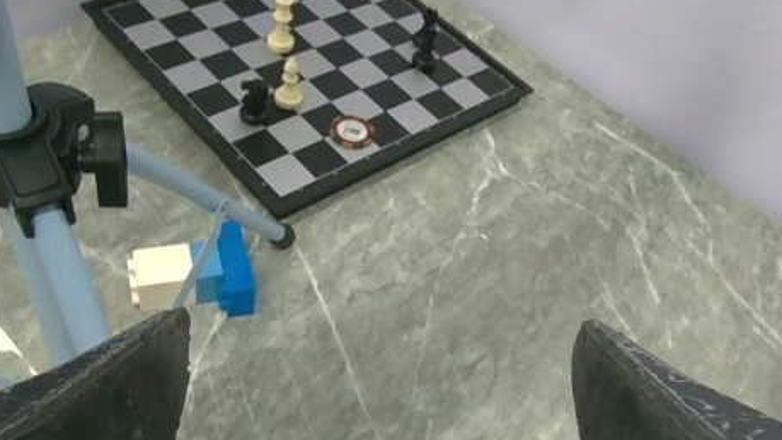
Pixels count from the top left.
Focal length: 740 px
Forward distance along the gripper's pointing direction, fingertips to the stand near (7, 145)?
=> 95 millimeters
Sideways, where's the stand compared to the fingertips?
=> Left: 127 millimeters
